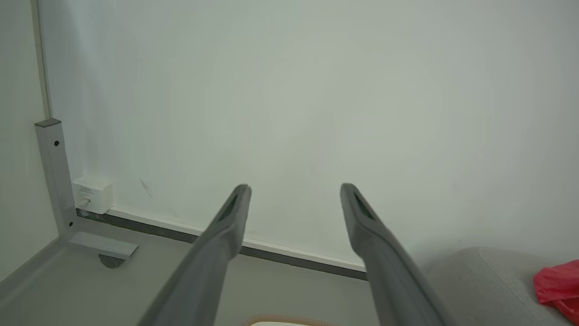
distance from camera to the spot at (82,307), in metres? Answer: 0.486
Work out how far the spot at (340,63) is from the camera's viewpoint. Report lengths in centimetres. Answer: 51.1
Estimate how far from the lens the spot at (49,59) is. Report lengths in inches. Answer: 20.1
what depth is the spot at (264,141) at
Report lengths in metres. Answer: 0.594
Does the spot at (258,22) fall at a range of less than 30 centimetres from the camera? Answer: nope
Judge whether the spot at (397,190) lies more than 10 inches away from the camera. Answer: yep
